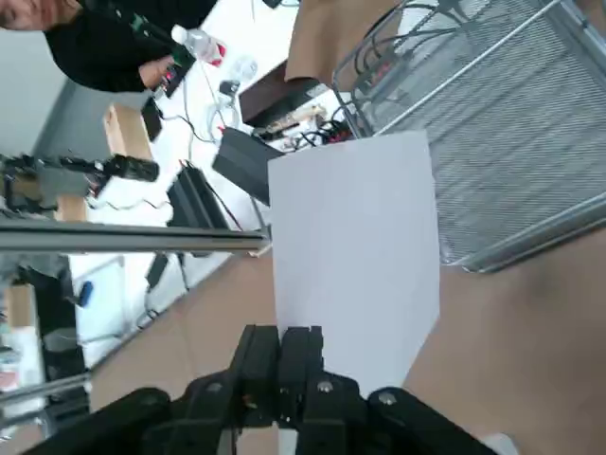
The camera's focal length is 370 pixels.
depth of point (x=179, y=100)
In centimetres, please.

119.3 cm

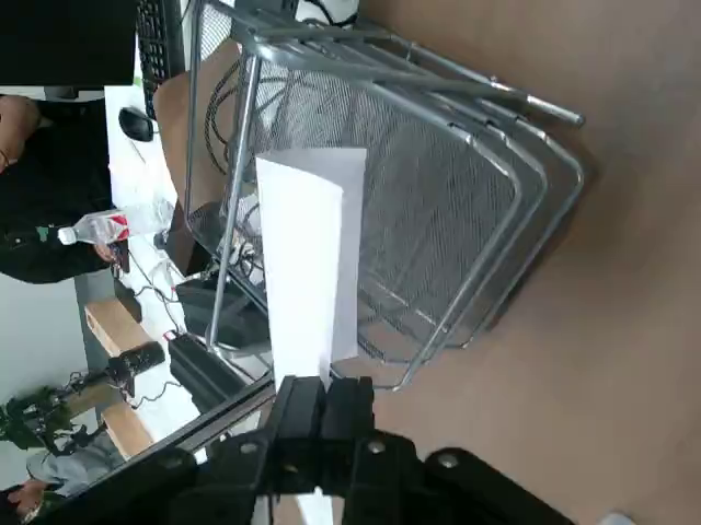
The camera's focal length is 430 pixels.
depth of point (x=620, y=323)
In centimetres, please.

41.8 cm

